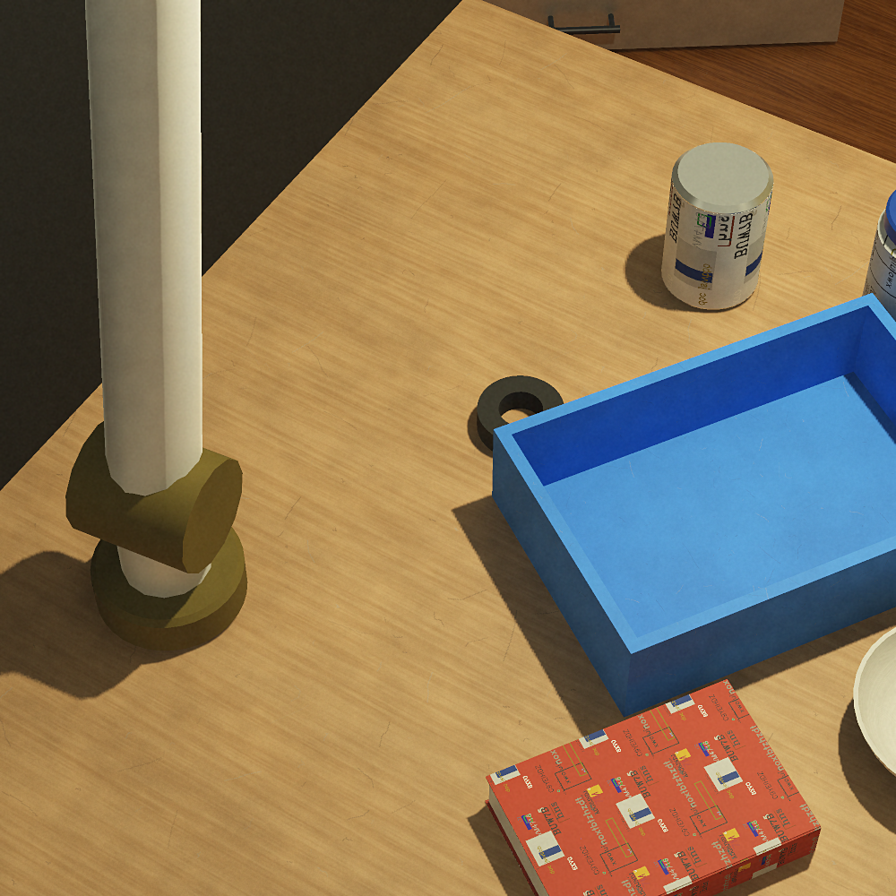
Prompt: Would you say the surface at column 211, row 441 sits under 1 m away from the camera?
Response: Nope

Prompt: How far would I have to move to get from the surface at column 211, row 441 to the can at column 716, row 225 in a straight line? Measure in metres.
Response: 0.4 m

Prompt: What depth does the camera see the surface at column 650, row 895 at? Measure in metres.
Response: 1.3 m

Prompt: What's the distance to the can at column 716, row 225 from the camera position? Measure in metres.
Response: 1.5 m

Prompt: What is the distance between the surface at column 89, row 192 and the surface at column 263, row 438, measured point to point? Measure in metres.
Response: 0.2 m

Prompt: From the camera's point of view, is the surface at column 221, row 555 more than 1 m away?
Response: Yep

Prompt: Distance of the surface at column 263, row 438 from the lens? Measure in metres.
Response: 1.5 m

Prompt: Find the depth of the surface at column 89, row 192. Measure in metres.
Response: 1.5 m

